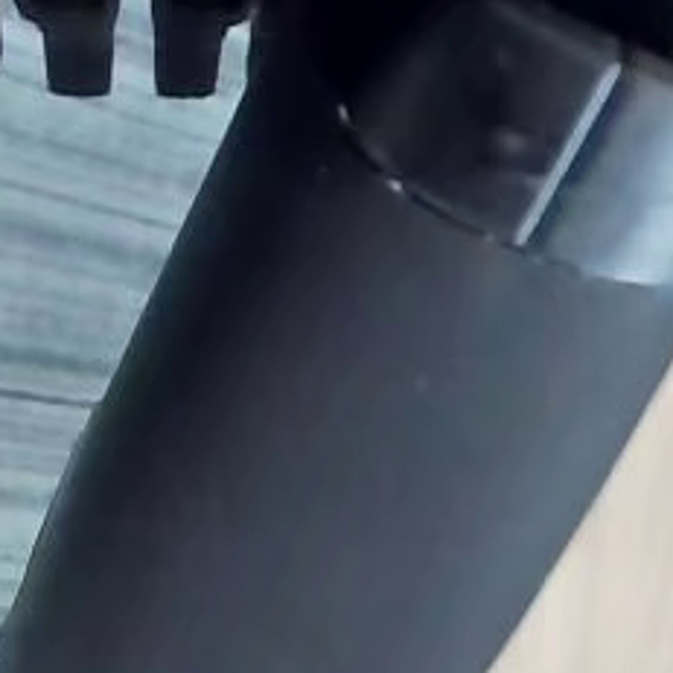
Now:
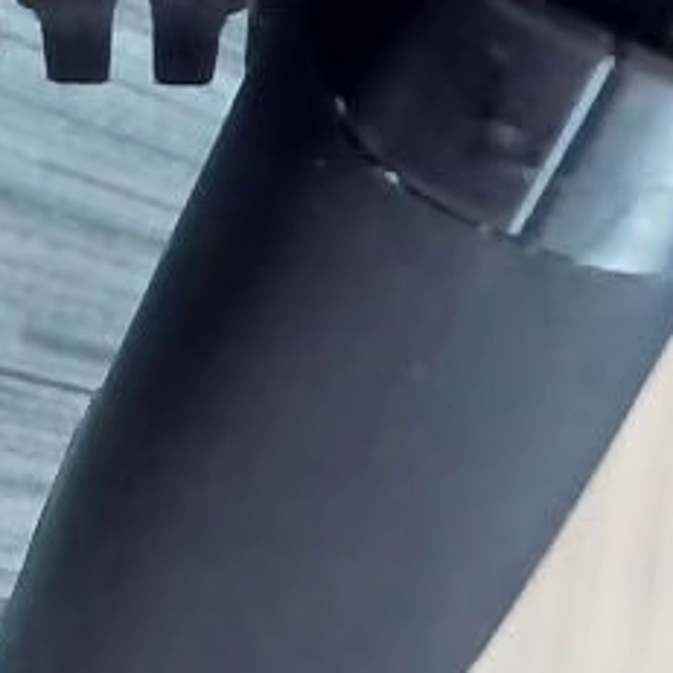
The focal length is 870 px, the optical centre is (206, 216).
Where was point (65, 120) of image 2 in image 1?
[4, 133]
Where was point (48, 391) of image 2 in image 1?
[2, 401]
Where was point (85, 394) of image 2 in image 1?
[49, 403]
